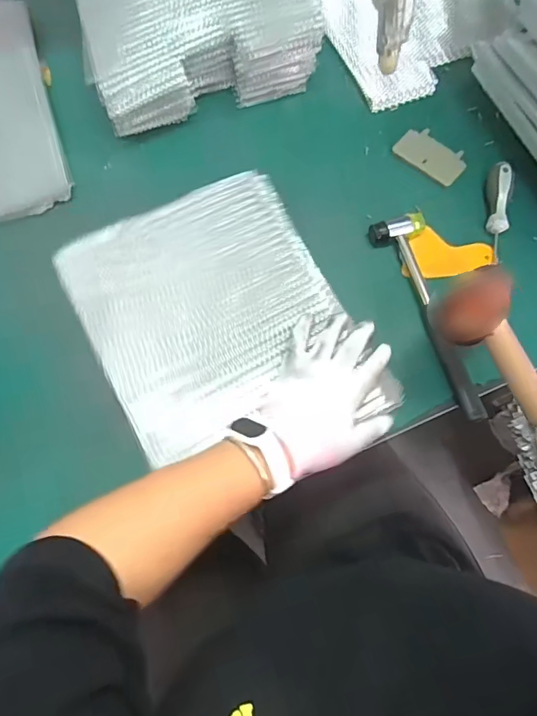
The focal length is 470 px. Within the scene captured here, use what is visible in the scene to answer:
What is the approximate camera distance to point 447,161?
57.6cm

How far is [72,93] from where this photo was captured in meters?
0.597

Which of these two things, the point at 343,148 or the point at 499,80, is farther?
the point at 343,148

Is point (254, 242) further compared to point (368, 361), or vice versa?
point (254, 242)

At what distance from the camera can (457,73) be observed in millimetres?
620

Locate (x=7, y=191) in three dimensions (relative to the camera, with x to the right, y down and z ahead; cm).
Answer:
(-30.3, -19.3, 54.6)

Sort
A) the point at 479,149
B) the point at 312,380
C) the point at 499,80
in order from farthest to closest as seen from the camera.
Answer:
the point at 479,149, the point at 499,80, the point at 312,380

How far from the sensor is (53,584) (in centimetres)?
29.1

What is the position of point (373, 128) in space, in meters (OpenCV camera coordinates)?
(0.132, -0.290, 0.594)

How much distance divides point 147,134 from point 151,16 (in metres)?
0.125

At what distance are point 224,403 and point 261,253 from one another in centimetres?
17.6

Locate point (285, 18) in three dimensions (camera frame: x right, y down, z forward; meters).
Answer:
(0.018, -0.360, 0.499)

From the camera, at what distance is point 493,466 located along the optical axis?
113.0cm

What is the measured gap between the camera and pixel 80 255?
0.512m

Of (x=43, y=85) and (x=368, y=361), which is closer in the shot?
(x=368, y=361)

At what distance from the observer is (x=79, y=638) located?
0.889ft

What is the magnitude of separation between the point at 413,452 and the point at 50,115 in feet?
3.379

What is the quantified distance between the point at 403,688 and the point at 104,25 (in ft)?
2.244

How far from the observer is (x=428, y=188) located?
58.2cm

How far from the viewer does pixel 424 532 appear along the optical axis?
1.897 ft

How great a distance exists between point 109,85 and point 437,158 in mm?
389

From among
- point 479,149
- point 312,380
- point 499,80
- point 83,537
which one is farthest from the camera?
point 479,149

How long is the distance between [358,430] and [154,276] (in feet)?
0.893
